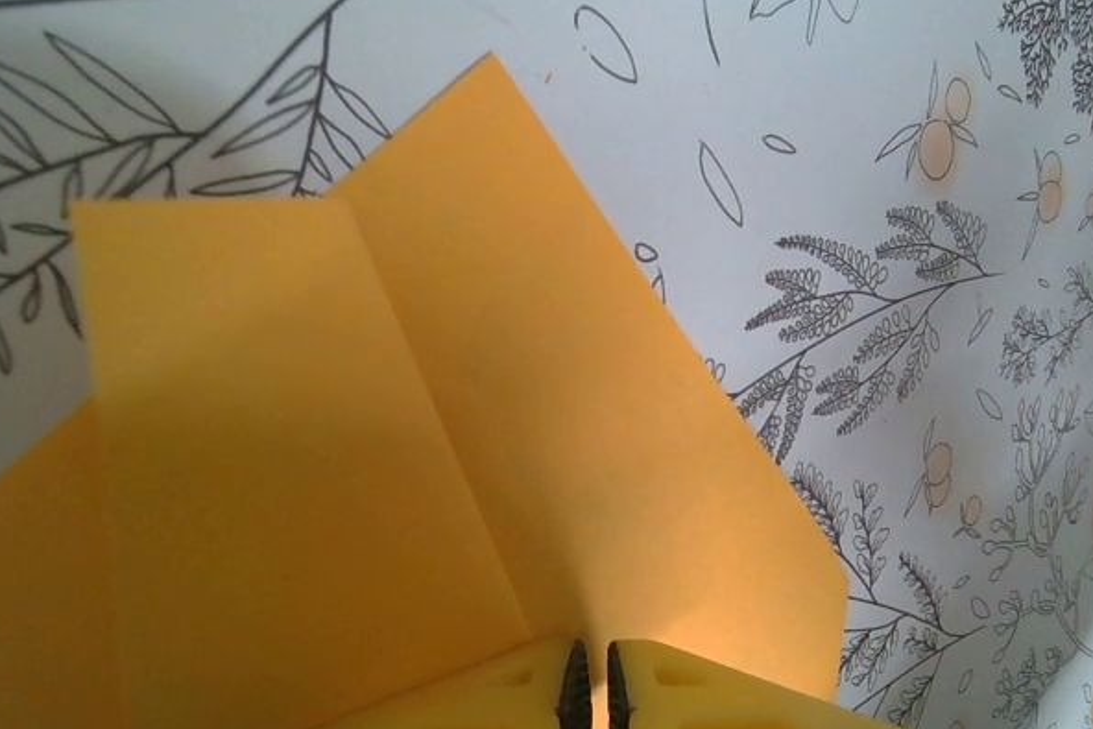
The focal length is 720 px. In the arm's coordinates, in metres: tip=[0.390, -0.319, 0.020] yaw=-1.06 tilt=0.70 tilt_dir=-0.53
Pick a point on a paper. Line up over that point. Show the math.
Paper: at (440, 449)
Where the gripper would land: (589, 668)
Offset right in the image ≈ -0.020 m
Offset up in the image ≈ 0.032 m
Image right, in the arm's axes = (cos(yaw), sin(yaw)) = (cos(-1.06), sin(-1.06)) = (0.489, -0.872)
Image up, in the arm's axes = (-sin(yaw), cos(yaw)) = (0.872, 0.489)
Move = offset right * image right + offset up * image up = -0.020 * (0.489, -0.872) + 0.032 * (0.872, 0.489) = (0.018, 0.033) m
Goal = tip + move = (0.390, -0.319) + (0.018, 0.033) = (0.408, -0.286) m
Distance to move = sqrt(0.018^2 + 0.033^2) = 0.038 m
Already lined up (within 0.02 m)? 0.038 >= 0.02, so no
